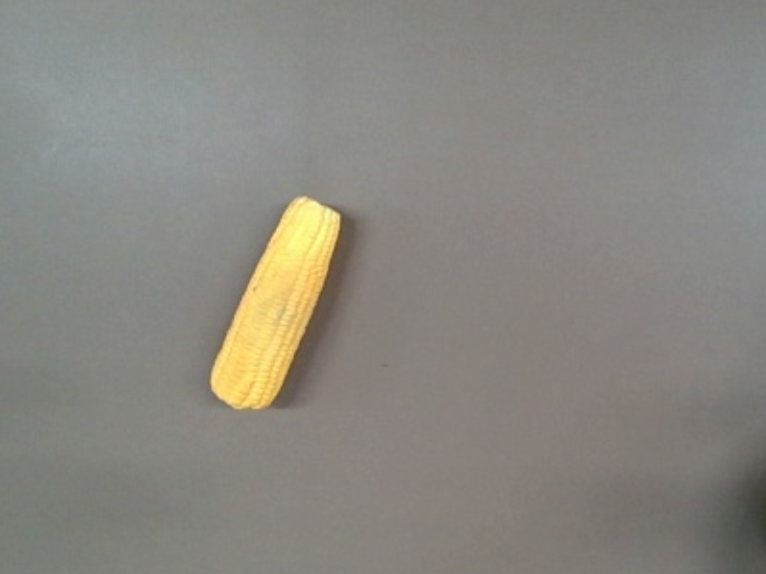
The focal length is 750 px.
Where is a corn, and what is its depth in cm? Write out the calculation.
Pixel: (277, 329)
Edge pixels: (233, 408), (322, 203)
Size in the image = √((322 − 233)² + (408 − 203)²) = 223 px
Real size ≈ 15.4 cm
Distance from the camera = focal length × real size / size in the image = 750 × 15.4 / 223 = 51.8 cm
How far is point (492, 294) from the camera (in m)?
0.55
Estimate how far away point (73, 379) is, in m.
0.56
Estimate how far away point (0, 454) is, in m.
0.57
